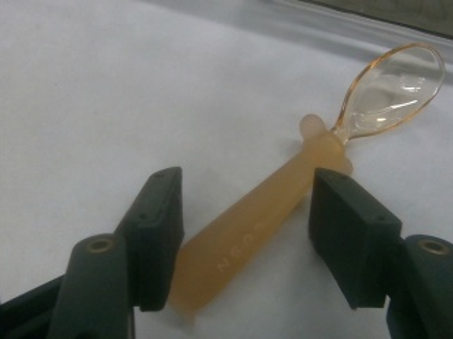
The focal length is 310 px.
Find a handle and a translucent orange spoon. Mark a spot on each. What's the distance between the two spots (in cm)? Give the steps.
Handle: pixel (220, 250), depth ≈ 10.4 cm
Translucent orange spoon: pixel (395, 86), depth ≈ 12.9 cm
Difference across the image ≈ 9.7 cm
Depth difference = 12.9 − 10.4 = 2.5 cm
Total distance = √(difference across the image² + depth difference²) = √(9.7² + 2.5²) = 10.0 cm
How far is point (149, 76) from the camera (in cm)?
13.6
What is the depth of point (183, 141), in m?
0.124
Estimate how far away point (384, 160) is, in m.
0.120
